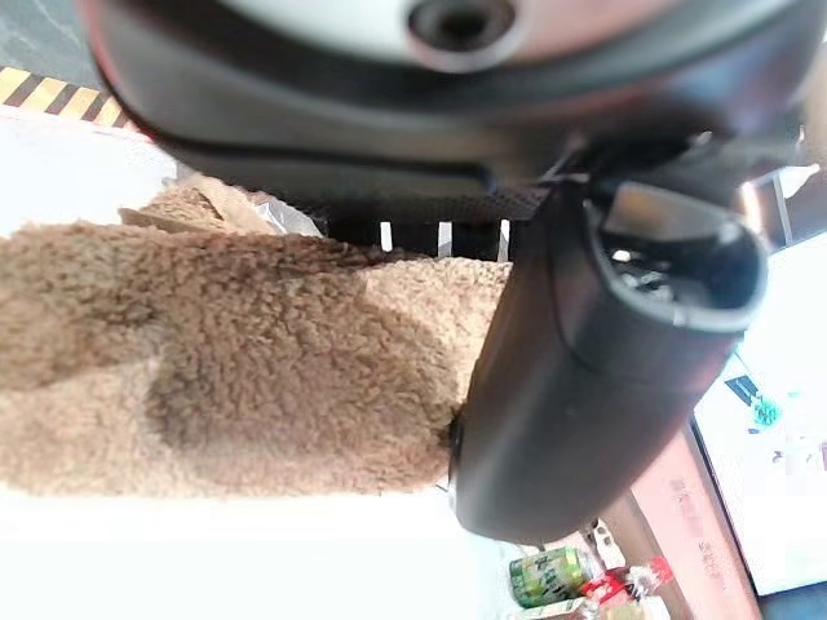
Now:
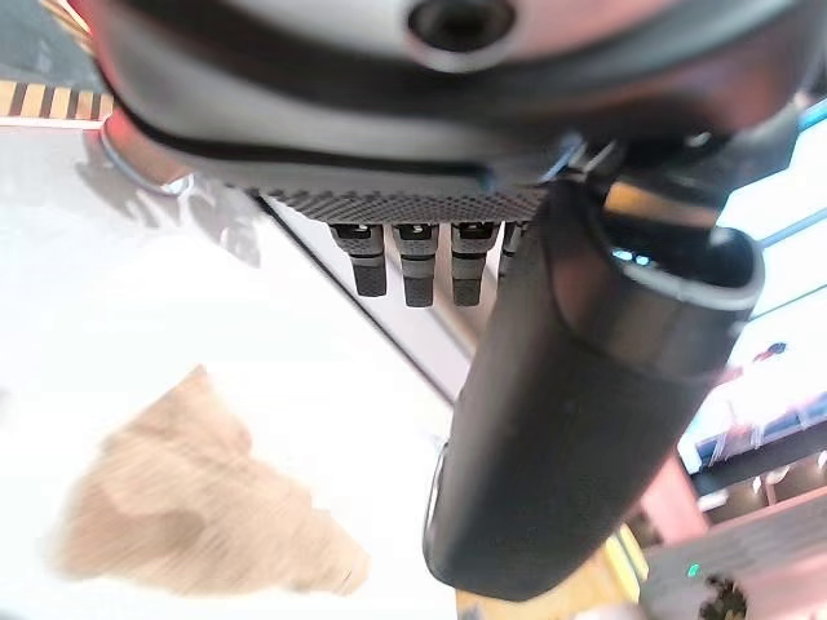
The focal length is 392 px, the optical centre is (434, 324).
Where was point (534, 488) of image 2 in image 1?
on the gripper
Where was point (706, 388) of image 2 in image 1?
on the gripper
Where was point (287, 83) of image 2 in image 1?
on the gripper
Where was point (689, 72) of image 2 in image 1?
on the gripper
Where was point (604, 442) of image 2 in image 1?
on the gripper
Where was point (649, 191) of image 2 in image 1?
on the gripper
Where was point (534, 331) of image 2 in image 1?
on the gripper
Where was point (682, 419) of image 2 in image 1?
on the gripper
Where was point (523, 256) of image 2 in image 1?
on the gripper
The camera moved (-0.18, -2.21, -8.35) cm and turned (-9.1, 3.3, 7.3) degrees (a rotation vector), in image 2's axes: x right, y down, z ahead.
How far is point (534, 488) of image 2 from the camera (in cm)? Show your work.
In image 1: it moves with the camera, so can't triangulate
Estimated depth ≈ 7.9 cm
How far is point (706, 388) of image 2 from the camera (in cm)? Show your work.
In image 1: it moves with the camera, so can't triangulate
Estimated depth ≈ 6.0 cm
